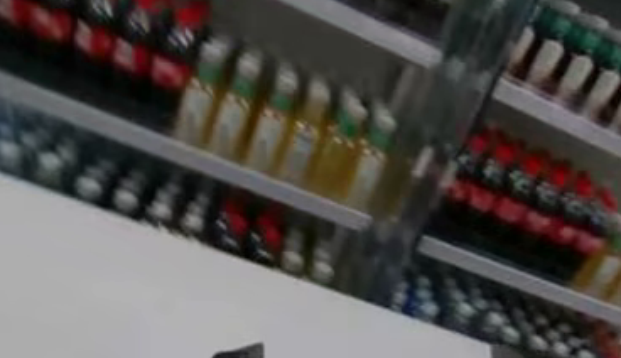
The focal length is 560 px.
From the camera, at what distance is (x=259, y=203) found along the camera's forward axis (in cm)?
126.3

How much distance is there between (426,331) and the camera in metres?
0.616

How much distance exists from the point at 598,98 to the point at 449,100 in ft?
1.274

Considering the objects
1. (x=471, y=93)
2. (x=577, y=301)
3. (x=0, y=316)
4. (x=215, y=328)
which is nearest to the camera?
(x=0, y=316)

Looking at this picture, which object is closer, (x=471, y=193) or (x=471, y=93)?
(x=471, y=93)

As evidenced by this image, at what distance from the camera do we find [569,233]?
1200 mm

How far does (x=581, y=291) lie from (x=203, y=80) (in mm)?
962

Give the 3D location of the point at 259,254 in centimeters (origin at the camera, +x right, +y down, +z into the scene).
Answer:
(-10.5, 15.6, 115.3)

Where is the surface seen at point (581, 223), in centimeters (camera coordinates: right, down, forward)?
(60.6, 9.9, 120.0)

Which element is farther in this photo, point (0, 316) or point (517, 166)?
point (517, 166)

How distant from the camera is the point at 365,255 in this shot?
1132mm

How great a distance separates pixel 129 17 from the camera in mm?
1045

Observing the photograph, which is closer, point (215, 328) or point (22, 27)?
point (215, 328)

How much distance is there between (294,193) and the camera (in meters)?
1.116

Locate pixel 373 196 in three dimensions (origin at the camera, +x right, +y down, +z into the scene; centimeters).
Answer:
(13.2, 3.8, 115.2)

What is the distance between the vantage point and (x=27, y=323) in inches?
15.62

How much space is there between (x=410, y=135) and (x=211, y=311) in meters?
0.703

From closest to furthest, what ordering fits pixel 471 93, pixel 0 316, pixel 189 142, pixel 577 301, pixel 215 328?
1. pixel 0 316
2. pixel 215 328
3. pixel 471 93
4. pixel 189 142
5. pixel 577 301

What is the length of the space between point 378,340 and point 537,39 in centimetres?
82.5

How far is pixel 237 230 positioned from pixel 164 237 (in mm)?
566

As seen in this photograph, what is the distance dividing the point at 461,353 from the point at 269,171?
62.1cm

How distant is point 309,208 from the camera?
3.734 ft

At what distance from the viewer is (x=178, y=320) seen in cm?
46.6
